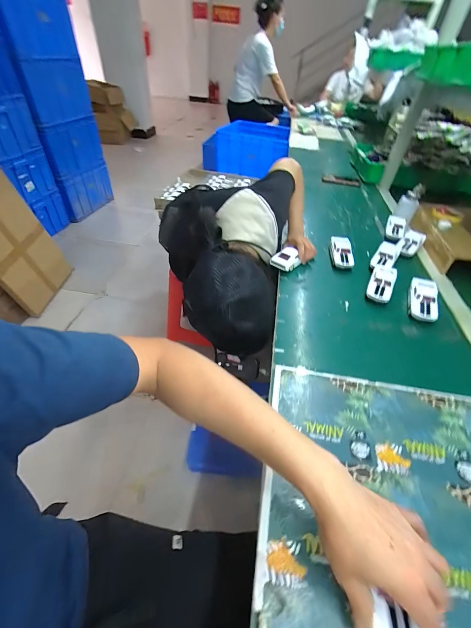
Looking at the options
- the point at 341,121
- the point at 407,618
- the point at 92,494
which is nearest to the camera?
the point at 407,618

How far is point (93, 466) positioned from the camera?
1.008m

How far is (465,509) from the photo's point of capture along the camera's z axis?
0.357m

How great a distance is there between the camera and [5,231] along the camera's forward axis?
5.108 ft

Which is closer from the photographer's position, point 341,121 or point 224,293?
point 224,293

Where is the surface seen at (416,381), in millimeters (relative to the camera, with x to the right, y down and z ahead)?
(330, 124, 505)

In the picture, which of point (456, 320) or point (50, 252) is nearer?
point (456, 320)

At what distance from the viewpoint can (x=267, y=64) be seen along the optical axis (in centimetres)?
208.1

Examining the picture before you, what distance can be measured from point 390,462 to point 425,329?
0.327 m

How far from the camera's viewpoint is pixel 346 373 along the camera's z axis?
0.502 m

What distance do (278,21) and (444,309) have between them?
2.381 m

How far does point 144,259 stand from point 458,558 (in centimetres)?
213.9

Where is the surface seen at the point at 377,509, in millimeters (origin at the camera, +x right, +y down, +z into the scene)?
(135, 186, 263)

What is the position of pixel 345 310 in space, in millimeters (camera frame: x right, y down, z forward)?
(249, -7, 625)

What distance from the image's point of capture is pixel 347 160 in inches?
58.07

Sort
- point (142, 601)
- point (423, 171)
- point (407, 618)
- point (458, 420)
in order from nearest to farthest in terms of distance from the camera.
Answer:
1. point (407, 618)
2. point (142, 601)
3. point (458, 420)
4. point (423, 171)

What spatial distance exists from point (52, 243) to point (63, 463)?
1.414 meters

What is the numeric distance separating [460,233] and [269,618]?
918 millimetres

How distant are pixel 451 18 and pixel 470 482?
1288 mm

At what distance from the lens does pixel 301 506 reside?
351mm

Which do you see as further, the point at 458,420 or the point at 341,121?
the point at 341,121

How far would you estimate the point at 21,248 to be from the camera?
165.4cm

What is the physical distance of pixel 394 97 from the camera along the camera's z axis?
1.068 m
